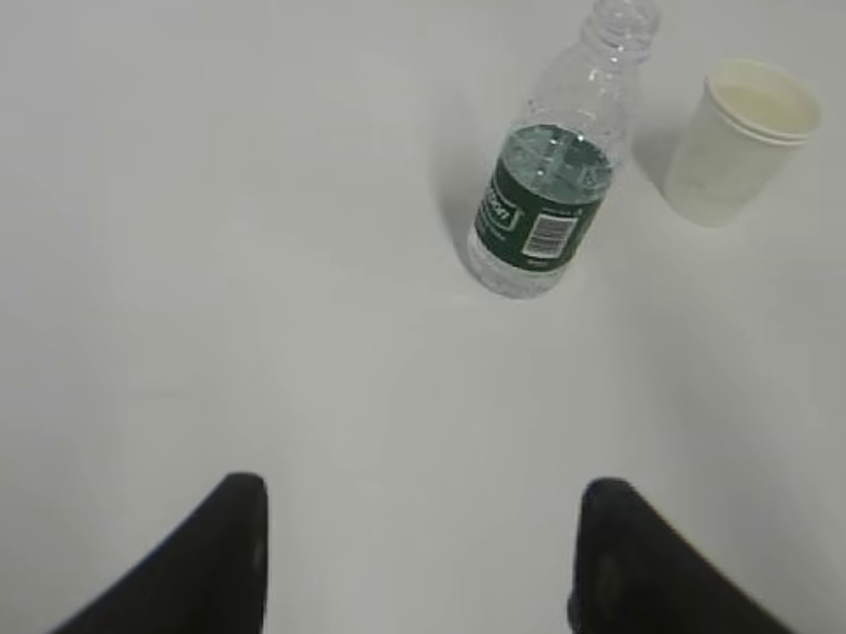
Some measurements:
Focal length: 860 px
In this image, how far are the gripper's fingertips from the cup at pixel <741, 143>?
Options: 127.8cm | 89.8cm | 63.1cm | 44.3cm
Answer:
44.3cm
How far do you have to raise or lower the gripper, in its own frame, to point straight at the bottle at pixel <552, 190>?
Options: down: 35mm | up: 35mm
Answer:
down: 35mm
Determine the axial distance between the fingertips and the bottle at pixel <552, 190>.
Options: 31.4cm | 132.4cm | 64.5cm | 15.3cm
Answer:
31.4cm
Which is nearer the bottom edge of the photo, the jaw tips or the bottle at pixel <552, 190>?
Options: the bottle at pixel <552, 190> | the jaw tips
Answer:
the jaw tips
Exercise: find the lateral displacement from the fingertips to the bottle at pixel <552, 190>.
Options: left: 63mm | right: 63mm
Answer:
right: 63mm
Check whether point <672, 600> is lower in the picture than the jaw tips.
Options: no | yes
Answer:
yes
